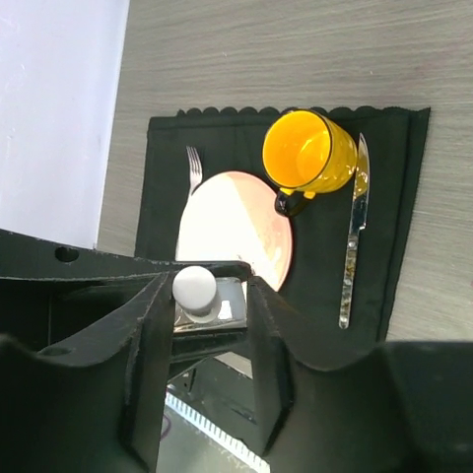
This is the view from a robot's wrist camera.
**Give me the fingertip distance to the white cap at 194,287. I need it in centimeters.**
The fingertips are 1.5 cm from the white cap at 194,287.

